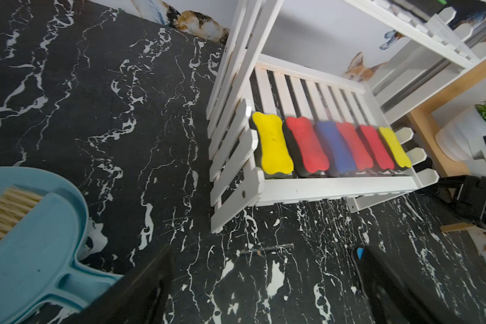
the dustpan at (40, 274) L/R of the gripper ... left
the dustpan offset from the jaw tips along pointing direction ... 1.9 inches
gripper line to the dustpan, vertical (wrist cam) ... 3.8 inches down
